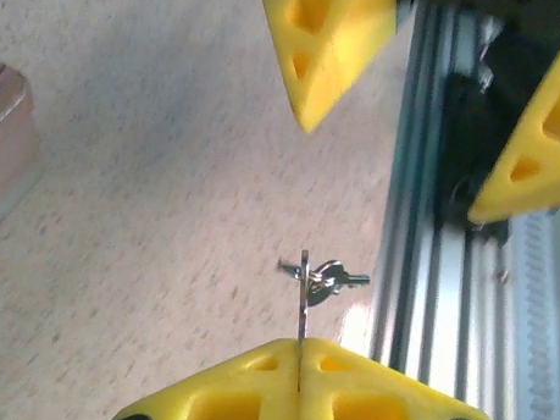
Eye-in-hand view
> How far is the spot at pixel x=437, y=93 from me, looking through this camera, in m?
roughly 0.49 m
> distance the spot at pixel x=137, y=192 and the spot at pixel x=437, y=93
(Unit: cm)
roughly 33 cm
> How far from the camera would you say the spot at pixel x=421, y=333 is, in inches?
roughly 14 in
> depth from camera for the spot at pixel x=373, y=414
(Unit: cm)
roughly 7 cm
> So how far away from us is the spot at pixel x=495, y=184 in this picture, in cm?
roughly 11 cm
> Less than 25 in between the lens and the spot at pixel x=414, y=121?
yes
